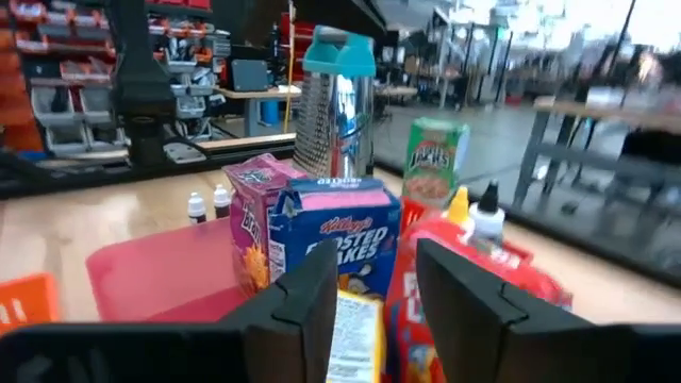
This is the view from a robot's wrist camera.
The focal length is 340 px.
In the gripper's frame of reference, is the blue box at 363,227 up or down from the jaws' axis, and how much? down 24 mm
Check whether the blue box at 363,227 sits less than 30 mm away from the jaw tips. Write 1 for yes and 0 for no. 0
